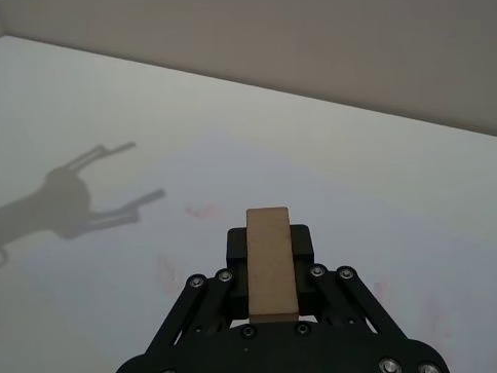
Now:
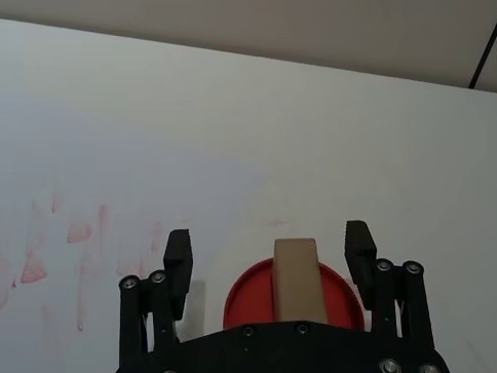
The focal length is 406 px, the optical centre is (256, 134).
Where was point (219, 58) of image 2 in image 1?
[441, 134]
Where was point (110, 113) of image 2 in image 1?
[349, 184]
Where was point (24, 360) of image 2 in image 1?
out of view
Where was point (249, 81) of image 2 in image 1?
[478, 162]
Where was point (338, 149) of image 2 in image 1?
out of view
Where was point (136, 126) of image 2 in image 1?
[376, 200]
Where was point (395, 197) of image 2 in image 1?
out of view
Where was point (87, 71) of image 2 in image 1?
[319, 139]
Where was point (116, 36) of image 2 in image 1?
[337, 105]
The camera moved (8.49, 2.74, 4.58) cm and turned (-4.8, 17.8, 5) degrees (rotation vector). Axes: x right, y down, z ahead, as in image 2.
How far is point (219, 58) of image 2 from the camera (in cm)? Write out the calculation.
In image 1: (441, 134)
Lens distortion: small
Corrected for the turn = (441, 134) rotated by (4.8, -17.8, -5) degrees = (302, 91)
Parallax in x = 302 − 219 = 83 px
Pixels from centre = 302 − 256 = 46 px
Depth = (focal length × move right − pixels from centre × move ahead) ÷ parallax = (406 × 8.49 − 46 × 4.58) ÷ 83 = (3446.94 − 210.68) ÷ 83 = 3236.26 ÷ 83 = 39.0 cm
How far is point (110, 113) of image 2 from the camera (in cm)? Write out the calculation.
In image 1: (349, 184)
Lens distortion: small
Corrected for the turn = (349, 184) rotated by (4.8, -17.8, -5) degrees = (224, 146)
Parallax in x = 224 − 110 = 114 px
Pixels from centre = 224 − 256 = -32 px
Depth = (focal length × move right − pixels from centre × move ahead) ÷ parallax = (406 × 8.49 − (-32) × 4.58) ÷ 114 = (3446.94 − (-146.56)) ÷ 114 = 3593.5 ÷ 114 = 31.5 cm
